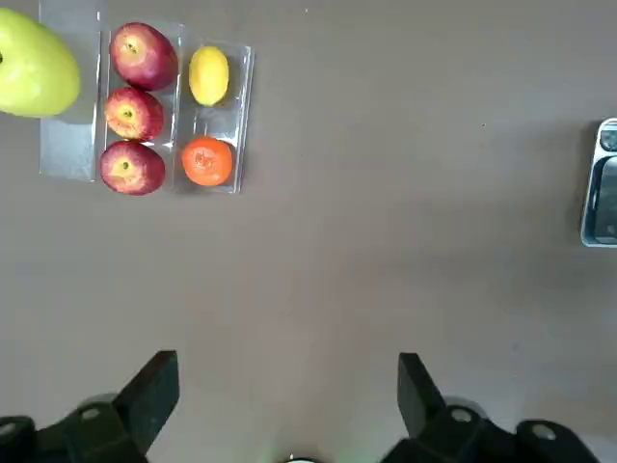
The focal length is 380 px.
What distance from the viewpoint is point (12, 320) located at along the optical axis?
27.65 inches

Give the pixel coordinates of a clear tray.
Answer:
[226, 122]

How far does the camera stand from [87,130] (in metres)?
0.618

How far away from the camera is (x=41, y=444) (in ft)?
0.306

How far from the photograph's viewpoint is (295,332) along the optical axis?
0.682 m

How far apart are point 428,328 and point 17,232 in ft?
2.498

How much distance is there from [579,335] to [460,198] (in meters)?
0.332

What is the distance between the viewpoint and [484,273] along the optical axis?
64.8 cm

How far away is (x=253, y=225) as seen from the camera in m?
0.650

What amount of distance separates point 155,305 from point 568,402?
0.780 metres

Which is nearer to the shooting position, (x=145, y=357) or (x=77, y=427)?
(x=77, y=427)

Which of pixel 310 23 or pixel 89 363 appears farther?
pixel 89 363

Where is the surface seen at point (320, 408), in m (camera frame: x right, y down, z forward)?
(0.020, 0.325, 0.706)

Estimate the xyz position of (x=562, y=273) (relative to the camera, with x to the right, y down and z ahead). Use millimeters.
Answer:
(437, 63, 642)

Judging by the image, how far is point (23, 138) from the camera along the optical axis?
2.098ft

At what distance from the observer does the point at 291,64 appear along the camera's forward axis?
0.600 meters

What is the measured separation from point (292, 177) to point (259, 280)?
0.191 metres

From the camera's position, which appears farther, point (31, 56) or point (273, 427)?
point (273, 427)
